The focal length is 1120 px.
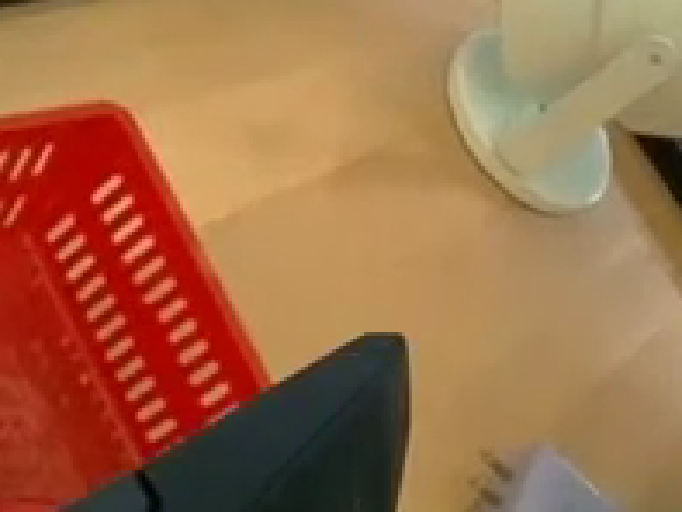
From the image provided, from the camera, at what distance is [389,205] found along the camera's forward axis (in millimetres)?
481

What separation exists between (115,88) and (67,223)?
78 mm

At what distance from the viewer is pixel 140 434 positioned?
36.2 centimetres

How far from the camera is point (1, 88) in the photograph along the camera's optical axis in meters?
0.398

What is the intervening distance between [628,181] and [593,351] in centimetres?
12.3

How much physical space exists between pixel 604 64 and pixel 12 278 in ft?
0.825

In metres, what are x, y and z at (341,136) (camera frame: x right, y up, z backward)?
(0.002, 0.051, -0.482)

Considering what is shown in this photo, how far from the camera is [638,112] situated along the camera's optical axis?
0.482 meters

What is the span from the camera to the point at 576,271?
0.538 m

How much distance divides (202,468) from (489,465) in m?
0.381

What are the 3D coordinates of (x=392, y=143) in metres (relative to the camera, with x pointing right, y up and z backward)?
(0.024, 0.050, -0.500)

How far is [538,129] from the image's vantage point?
19.92 inches

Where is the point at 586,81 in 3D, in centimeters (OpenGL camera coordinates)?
(10.8, 7.7, -48.1)

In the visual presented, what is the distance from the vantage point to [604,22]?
1.530 ft

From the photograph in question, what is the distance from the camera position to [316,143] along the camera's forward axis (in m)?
0.472

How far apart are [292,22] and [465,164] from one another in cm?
10.2

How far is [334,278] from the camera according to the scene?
1.461 ft

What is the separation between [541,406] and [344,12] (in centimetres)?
20.0
